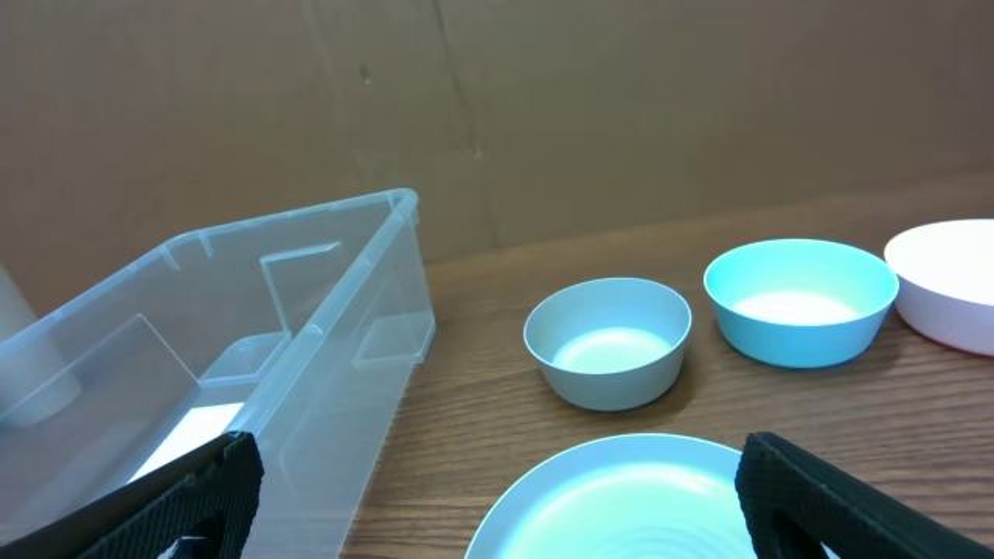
### Coming at the blue cup from the side opposite the gripper: is that from the left or right in the image?
A: right B: left
A

### To hide the blue cup, which half of the photo should you cover, the left or right?
A: left B: right
B

